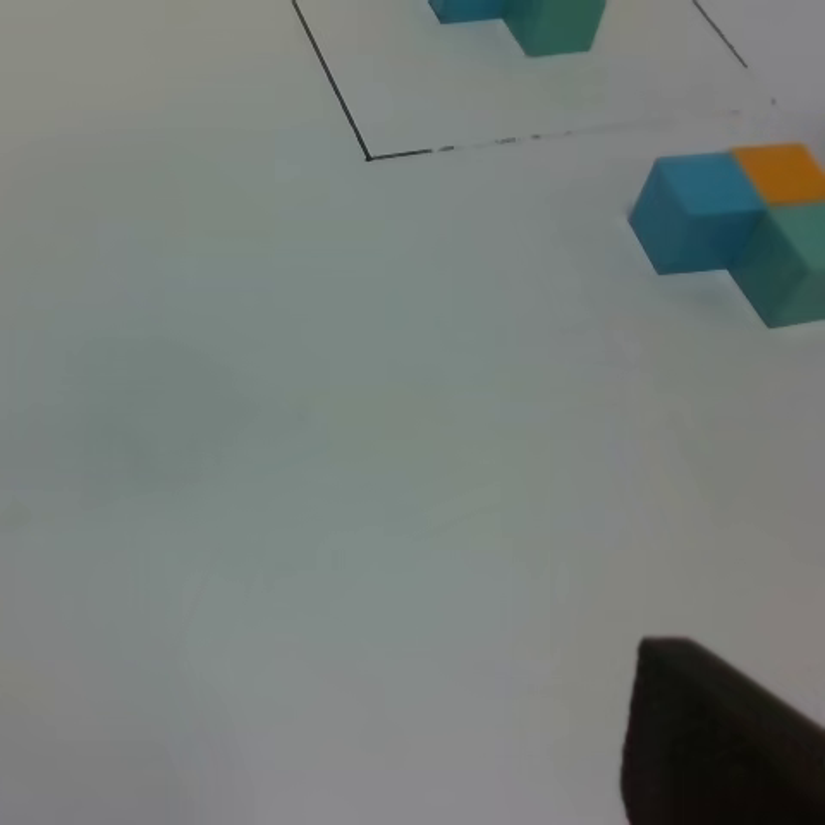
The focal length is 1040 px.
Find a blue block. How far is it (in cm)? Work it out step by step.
Pixel: (696, 213)
Edges: (629, 218), (765, 207)
Size in the image = √((765 - 629)² + (218 - 207)²) = 136 px
Real size ≈ 6.2 cm
Depth = focal length · real size / size in the image = 1040 · 6.2 / 136 = 47.4 cm
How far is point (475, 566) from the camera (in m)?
0.39
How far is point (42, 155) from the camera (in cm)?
51.2
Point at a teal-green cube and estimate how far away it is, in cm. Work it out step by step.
Pixel: (777, 274)
Edges: (777, 208), (777, 325)
Size in the image = 325 - 208 = 117 px
Real size ≈ 5.1 cm
Depth = focal length · real size / size in the image = 1040 · 5.1 / 117 = 45.3 cm
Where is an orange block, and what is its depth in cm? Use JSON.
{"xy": [784, 172], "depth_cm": 48.0}
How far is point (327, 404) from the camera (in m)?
0.43
